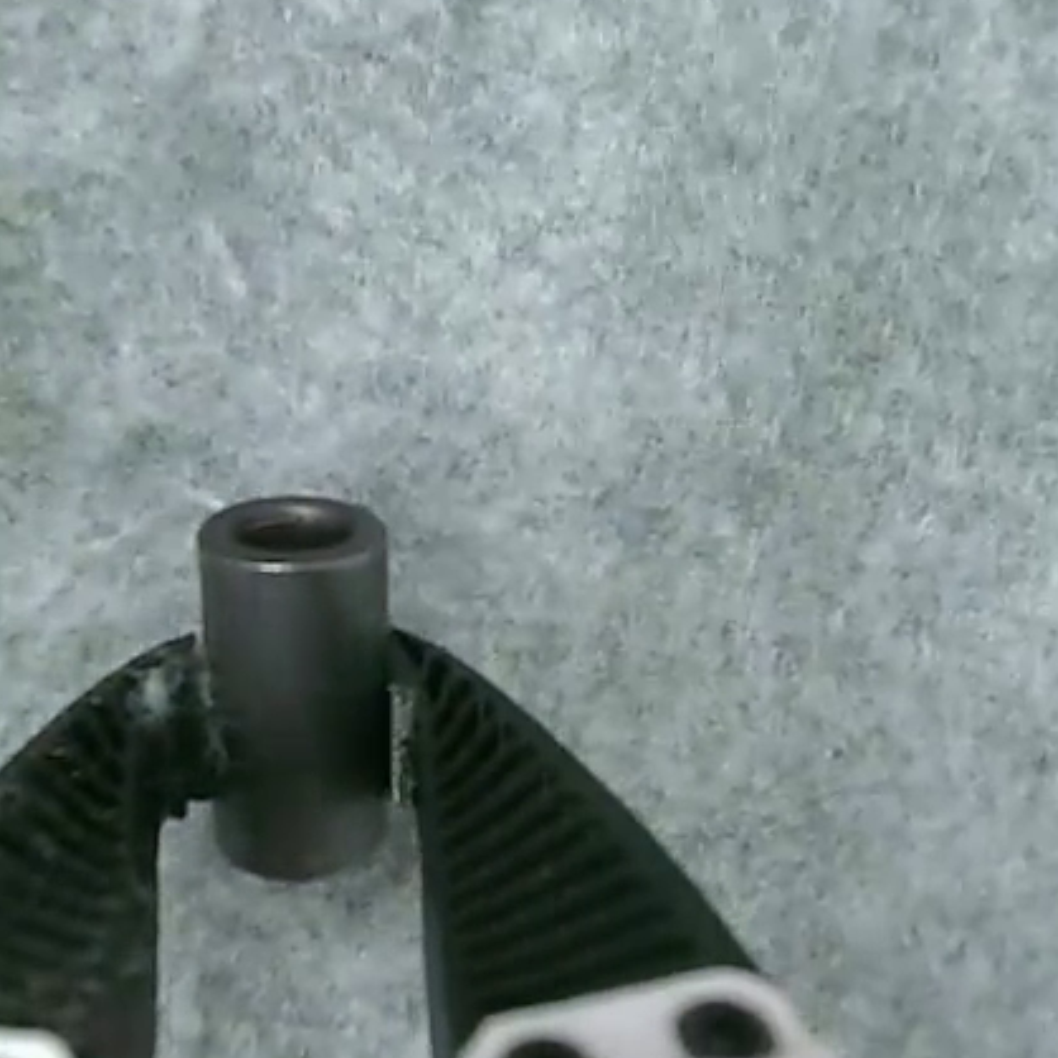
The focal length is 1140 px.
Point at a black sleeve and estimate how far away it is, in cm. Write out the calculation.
Location: (294, 606)
Opposite edges: (291, 496), (304, 878)
Size in the image = √((304 - 291)² + (878 - 496)²) = 382 px
Physical size ≈ 3.9 cm
Depth = focal length × physical size / size in the image = 1140 × 3.9 / 382 = 11.6 cm
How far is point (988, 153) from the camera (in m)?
0.165
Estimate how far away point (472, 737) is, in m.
0.108
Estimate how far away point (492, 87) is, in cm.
14.6
